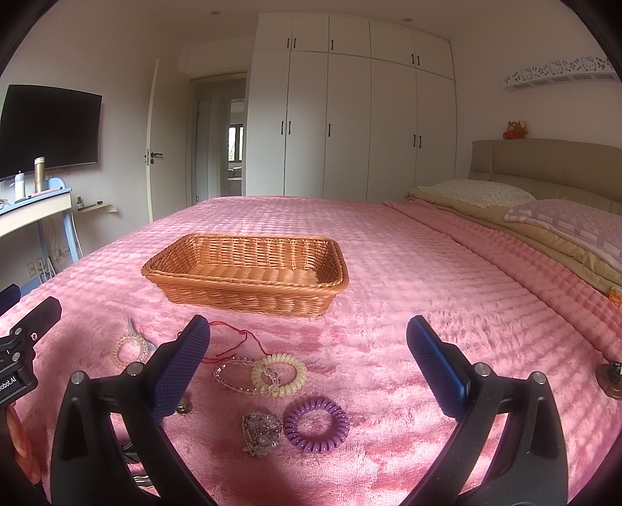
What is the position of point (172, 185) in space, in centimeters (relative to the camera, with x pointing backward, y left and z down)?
(-230.3, 155.0, -76.4)

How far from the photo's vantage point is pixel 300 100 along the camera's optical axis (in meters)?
1.84

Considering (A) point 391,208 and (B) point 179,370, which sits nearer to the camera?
(B) point 179,370

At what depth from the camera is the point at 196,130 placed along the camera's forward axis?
3.35 metres

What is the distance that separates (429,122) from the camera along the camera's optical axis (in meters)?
1.90

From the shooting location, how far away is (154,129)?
5.729 feet

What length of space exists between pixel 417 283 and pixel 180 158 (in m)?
2.91

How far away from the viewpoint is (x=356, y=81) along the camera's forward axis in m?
1.78

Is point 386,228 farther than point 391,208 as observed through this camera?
No

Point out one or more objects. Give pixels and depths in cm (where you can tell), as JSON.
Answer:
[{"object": "cream coil hair tie", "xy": [278, 374]}, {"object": "clear bead bracelet", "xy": [128, 348]}, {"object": "red cord", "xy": [229, 343]}, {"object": "purple coil hair tie", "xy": [316, 424]}, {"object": "empty wicker basket", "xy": [249, 274]}, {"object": "crystal brooch", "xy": [261, 432], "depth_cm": 14.7}]

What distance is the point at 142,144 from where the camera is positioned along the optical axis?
1677 millimetres

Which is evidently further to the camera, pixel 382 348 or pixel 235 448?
pixel 382 348

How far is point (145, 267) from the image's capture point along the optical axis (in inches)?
11.07

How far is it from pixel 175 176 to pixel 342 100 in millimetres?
1991

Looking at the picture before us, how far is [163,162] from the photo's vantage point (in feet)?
6.73

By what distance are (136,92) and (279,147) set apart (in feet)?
5.03

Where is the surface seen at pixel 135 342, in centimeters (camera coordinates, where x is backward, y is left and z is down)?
(-21.7, 20.9, 10.7)

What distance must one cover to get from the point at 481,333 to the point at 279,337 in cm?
28.1
